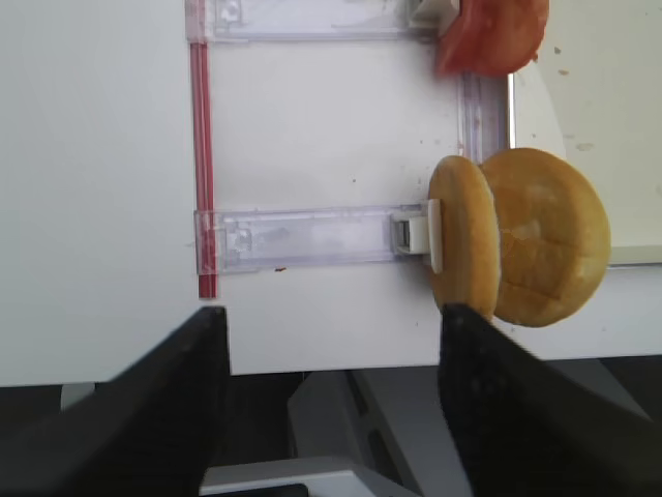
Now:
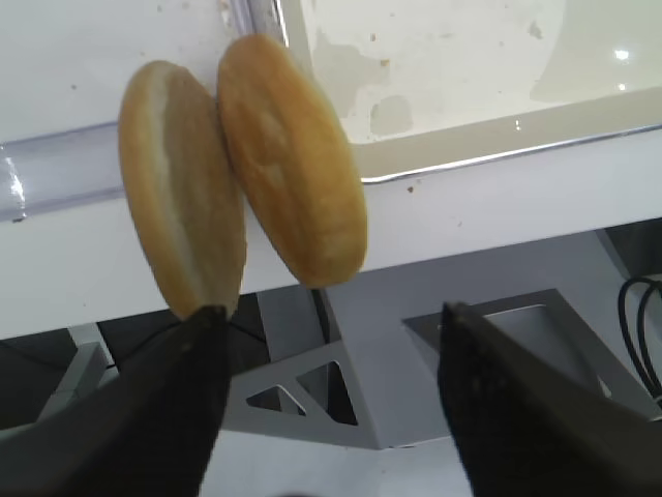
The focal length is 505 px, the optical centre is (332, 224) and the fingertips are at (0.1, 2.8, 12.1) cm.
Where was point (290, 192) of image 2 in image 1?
[545, 235]
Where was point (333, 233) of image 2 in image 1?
[590, 255]
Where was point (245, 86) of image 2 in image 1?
[510, 175]
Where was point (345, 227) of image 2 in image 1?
[598, 253]
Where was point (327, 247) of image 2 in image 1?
[581, 267]
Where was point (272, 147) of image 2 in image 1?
[537, 206]
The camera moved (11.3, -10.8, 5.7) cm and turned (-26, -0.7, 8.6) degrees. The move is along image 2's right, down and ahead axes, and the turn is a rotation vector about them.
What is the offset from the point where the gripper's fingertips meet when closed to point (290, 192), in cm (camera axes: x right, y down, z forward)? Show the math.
Match in image 1: (545, 235)
Lens distortion: small
With the camera's turn undone = (545, 235) rotated by (26, 0.7, -8.6) degrees = (558, -47)
Parallax in x = 558 − 290 = 268 px
Pixels from centre = 558 − 332 = 226 px
Depth = (focal length × move right − pixels from centre × move ahead) / parallax = (505 × 11.3 − 226 × 5.7) / 268 = (5706.5 − 1288.2) / 268 = 4418.3 / 268 = 16.5 cm
Right of the camera = (x − centre x) × depth / focal length = (290 − 332) × 16.5 / 505 = -1.4 cm
Down from the camera = (y − centre y) × depth / focal length = (192 − 224) × 16.5 / 505 = -1.0 cm
Offset = (right, down, depth) − fingertips = (-1.4, -1.0, 16.5) − (0.1, 2.8, 12.1) = (-1.5, -3.8, 4.4) cm
Between the fingers? no
